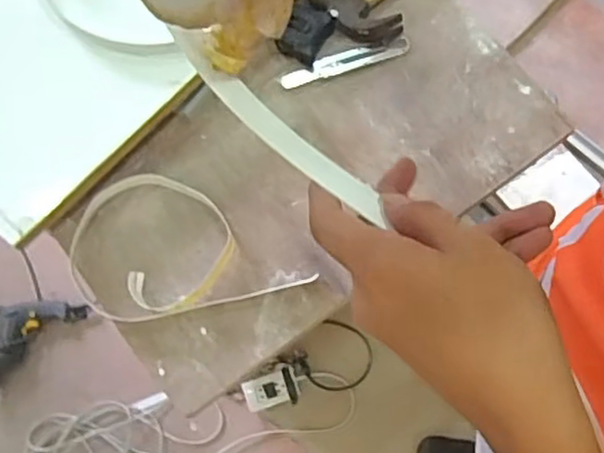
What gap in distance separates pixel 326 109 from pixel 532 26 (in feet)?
3.630

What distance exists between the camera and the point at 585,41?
5.537 ft

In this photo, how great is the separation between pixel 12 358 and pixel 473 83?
4.066 feet

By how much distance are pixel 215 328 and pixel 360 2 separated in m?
0.462

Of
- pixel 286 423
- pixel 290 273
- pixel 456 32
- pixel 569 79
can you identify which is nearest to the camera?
pixel 290 273

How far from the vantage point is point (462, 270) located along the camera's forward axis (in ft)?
0.873

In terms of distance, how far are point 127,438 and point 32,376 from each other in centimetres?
27.6

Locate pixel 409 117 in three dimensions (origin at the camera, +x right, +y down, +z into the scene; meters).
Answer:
(0.142, -0.139, 0.850)

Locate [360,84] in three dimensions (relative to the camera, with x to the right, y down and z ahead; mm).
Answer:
(80, -183, 870)

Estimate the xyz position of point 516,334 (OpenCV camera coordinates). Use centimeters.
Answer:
(8.7, 4.3, 25.2)

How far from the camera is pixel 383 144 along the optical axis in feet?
2.721

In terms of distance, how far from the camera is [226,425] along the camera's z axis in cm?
147.1

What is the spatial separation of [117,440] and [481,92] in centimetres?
112.2

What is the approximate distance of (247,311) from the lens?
0.792 meters

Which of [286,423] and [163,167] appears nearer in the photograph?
[163,167]

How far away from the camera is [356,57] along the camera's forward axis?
0.881 metres

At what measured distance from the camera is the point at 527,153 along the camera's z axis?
81.7cm

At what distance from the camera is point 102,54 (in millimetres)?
895

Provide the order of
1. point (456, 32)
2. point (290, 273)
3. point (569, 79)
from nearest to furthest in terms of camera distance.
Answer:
1. point (290, 273)
2. point (456, 32)
3. point (569, 79)

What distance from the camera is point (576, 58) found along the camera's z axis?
1675mm

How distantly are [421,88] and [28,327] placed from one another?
1149 mm

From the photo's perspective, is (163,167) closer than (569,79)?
Yes
